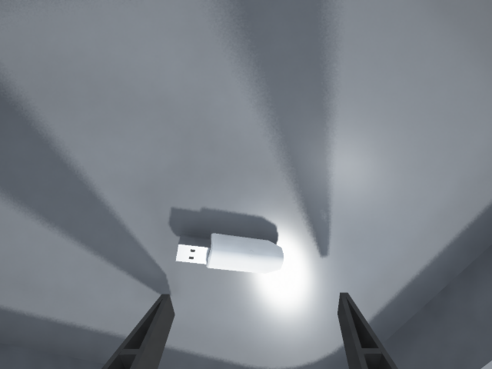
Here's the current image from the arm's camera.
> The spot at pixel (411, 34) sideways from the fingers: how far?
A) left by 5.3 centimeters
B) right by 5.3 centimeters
B)
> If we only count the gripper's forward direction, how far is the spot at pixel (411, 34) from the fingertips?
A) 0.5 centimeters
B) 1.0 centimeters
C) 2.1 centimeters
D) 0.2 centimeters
C)
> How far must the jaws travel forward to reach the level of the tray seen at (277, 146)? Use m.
0.014 meters
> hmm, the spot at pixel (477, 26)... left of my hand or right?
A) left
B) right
B)
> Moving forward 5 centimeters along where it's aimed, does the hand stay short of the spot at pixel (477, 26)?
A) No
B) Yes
A)
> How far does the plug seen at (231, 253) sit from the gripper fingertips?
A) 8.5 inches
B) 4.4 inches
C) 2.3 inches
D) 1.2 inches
D)
